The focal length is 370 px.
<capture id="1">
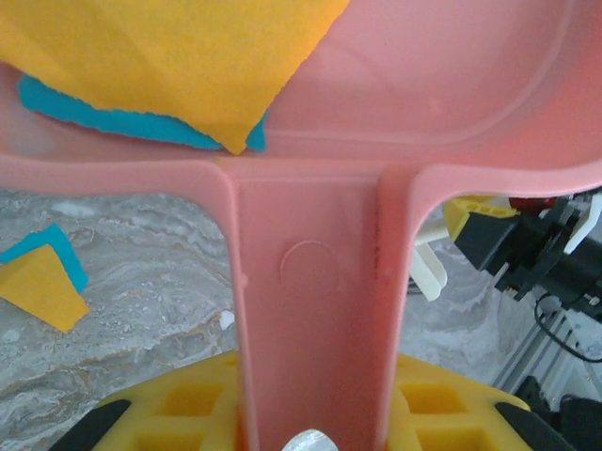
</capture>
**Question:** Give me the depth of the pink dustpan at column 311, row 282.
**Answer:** 5.7 centimeters or so.

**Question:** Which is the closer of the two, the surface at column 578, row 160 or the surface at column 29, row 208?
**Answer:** The surface at column 578, row 160 sits closer.

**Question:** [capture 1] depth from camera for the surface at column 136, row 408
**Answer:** Around 6.1 centimeters.

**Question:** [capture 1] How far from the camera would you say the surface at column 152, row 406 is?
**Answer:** 6.1 centimeters, roughly.

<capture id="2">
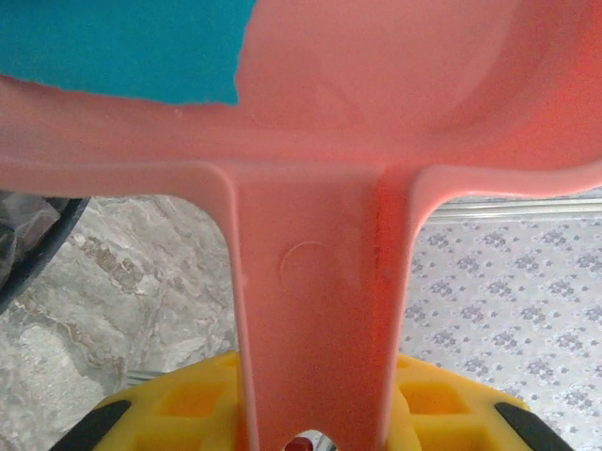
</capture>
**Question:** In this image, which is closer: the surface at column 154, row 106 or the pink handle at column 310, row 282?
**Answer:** the pink handle at column 310, row 282

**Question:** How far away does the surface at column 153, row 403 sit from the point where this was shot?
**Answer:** About 6.1 centimeters from the camera.

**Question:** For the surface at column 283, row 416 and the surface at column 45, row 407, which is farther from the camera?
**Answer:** It would be the surface at column 45, row 407.

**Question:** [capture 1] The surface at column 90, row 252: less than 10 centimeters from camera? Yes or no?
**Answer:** No.

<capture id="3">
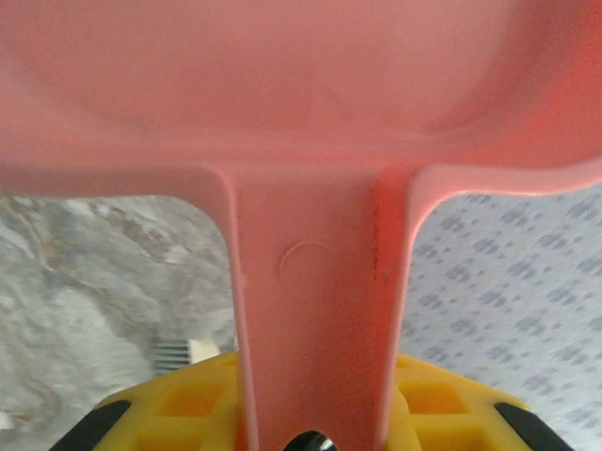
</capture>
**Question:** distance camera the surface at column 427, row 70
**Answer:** Approximately 8.0 centimeters.

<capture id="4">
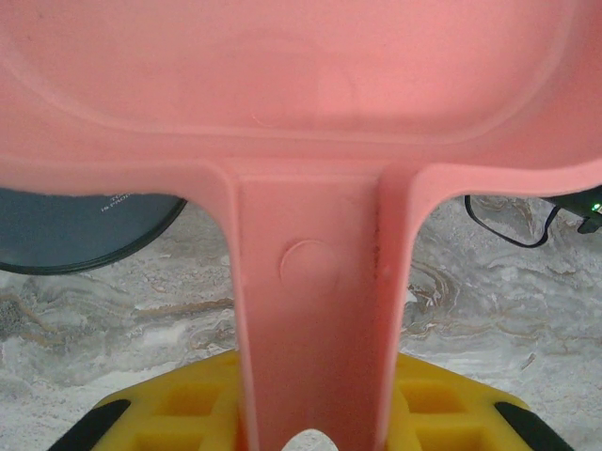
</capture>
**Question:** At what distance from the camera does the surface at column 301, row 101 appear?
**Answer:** Somewhere near 7.9 centimeters.

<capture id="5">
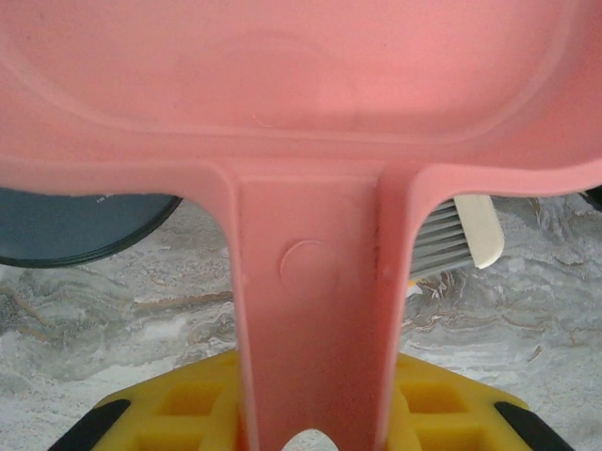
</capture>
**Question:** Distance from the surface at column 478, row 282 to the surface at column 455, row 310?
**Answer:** Approximately 4.2 centimeters.

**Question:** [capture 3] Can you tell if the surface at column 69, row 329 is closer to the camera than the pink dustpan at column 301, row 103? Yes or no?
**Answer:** No.

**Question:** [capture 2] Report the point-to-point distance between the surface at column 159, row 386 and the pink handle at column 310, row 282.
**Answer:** The distance is about 3.5 centimeters.

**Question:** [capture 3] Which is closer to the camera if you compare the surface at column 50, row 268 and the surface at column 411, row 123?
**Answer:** The surface at column 411, row 123 is nearer.

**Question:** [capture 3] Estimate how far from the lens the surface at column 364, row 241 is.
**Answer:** About 5.5 centimeters from the camera.

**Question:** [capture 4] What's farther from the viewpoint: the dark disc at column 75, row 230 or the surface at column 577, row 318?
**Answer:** Probably the surface at column 577, row 318.

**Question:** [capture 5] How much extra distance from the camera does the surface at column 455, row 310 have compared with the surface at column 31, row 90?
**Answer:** That's about 29.3 centimeters.

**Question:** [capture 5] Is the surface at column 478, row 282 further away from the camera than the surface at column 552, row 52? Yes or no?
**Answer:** Yes.

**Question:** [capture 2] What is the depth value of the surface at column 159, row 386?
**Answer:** That's 6.6 centimeters.

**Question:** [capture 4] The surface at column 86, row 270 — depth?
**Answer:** About 30.8 centimeters.

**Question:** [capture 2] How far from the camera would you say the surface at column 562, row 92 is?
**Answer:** The camera is 7.4 centimeters from the surface at column 562, row 92.

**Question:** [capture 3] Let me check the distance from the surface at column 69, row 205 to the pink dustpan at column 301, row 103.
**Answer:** Close to 42.4 centimeters.

